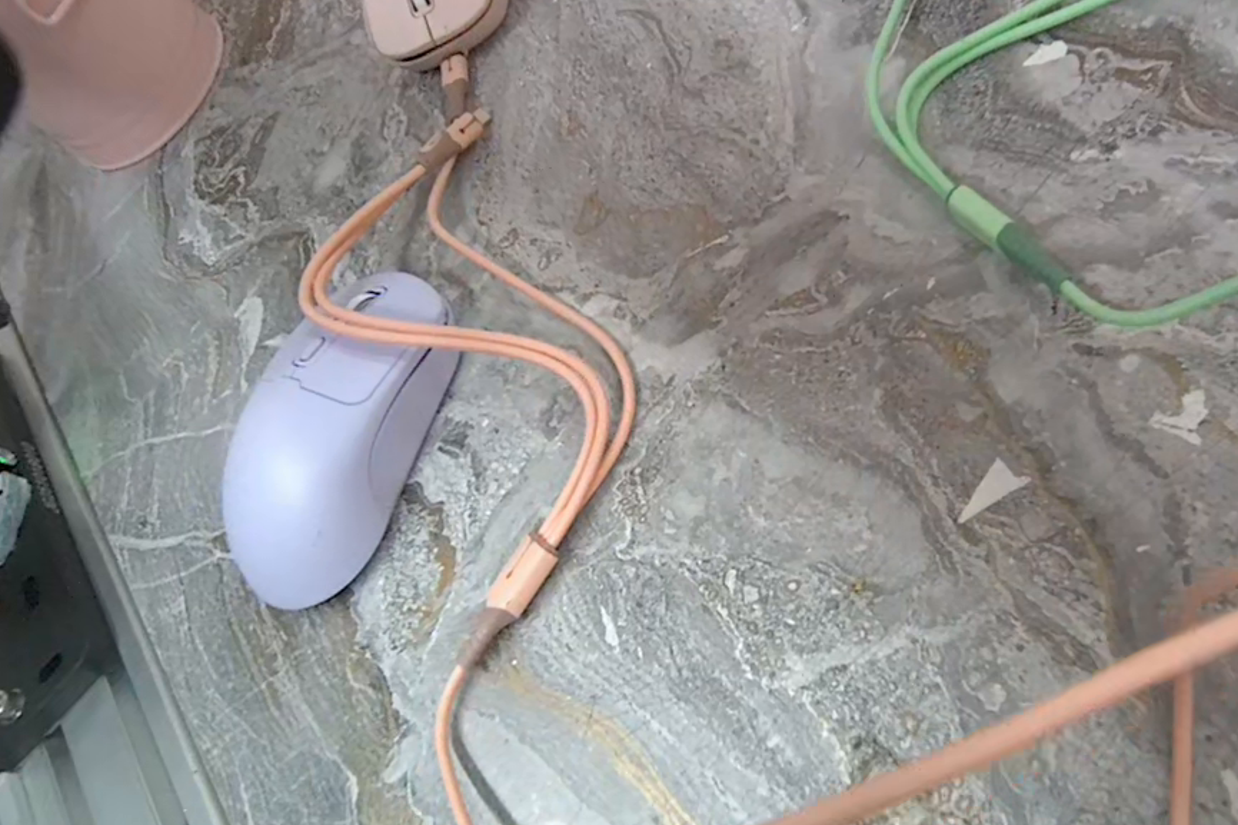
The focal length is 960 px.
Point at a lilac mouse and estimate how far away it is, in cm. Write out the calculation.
Position in the image: (343, 401)
Edge pixels: (238, 423), (397, 494)
Size in the image = √((397 − 238)² + (494 − 423)²) = 174 px
Real size ≈ 5.4 cm
Distance from the camera = focal length × real size / size in the image = 960 × 5.4 / 174 = 29.8 cm
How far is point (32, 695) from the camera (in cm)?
33.5
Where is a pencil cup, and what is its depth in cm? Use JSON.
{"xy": [115, 43], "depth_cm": 42.5}
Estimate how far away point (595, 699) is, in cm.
26.7
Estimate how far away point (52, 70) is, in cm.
41.4
